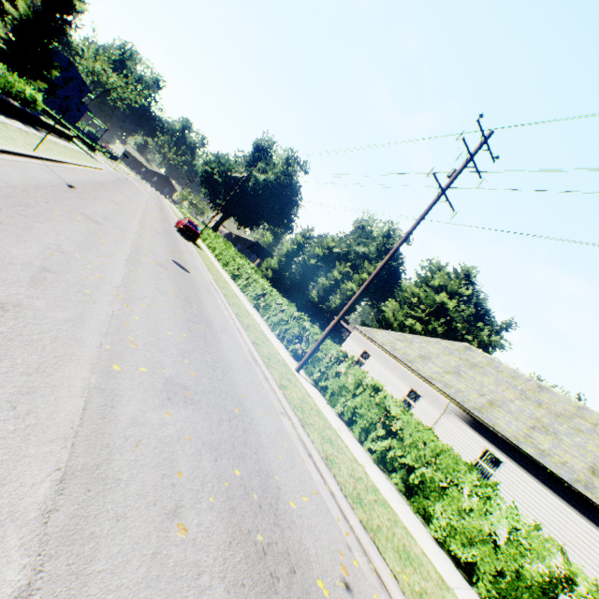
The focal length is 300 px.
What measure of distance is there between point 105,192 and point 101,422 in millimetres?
18617

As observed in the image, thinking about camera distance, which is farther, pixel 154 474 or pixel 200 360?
pixel 200 360

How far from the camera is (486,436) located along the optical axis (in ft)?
49.0

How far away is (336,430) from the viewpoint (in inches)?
340

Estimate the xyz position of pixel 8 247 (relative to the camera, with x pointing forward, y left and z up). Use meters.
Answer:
(4.91, 4.76, 0.85)

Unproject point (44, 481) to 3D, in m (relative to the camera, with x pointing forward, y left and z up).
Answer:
(2.33, 1.99, -1.42)

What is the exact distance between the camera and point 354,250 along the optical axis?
64.5 m

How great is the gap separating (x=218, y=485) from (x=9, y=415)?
2217mm

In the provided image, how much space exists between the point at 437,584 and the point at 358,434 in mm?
5089

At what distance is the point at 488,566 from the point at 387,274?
62.5 metres

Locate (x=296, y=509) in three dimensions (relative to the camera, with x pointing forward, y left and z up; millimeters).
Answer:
(4285, 47, -3006)

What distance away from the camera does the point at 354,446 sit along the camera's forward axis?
8453 mm

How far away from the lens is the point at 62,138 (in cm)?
2559

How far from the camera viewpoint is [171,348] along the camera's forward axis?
5918 millimetres

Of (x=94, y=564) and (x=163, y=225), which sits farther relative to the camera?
(x=163, y=225)

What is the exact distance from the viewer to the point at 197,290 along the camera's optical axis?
12.2 m

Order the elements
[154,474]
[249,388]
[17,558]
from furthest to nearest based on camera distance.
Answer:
[249,388], [154,474], [17,558]

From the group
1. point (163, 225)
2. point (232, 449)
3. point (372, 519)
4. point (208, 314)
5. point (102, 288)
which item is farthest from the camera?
point (163, 225)

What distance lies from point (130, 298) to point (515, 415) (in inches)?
733

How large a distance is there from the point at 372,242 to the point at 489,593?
57718mm

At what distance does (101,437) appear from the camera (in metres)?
3.04

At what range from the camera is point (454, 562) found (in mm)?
6336
